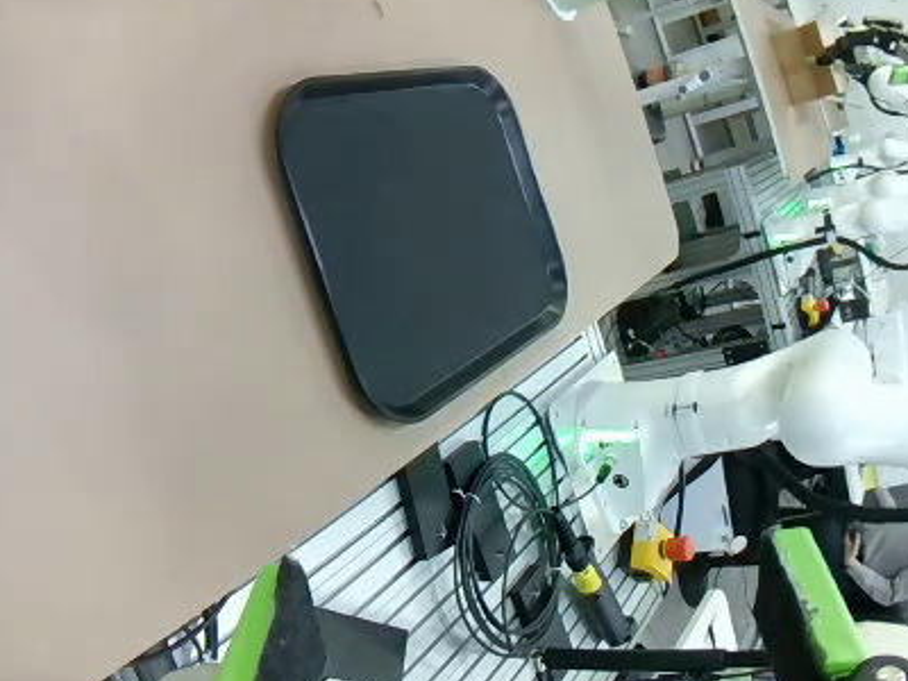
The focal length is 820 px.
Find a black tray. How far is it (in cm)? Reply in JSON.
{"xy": [407, 164], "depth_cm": 66.6}
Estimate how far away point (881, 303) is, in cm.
299.9
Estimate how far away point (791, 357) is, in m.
0.997
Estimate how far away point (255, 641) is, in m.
0.108
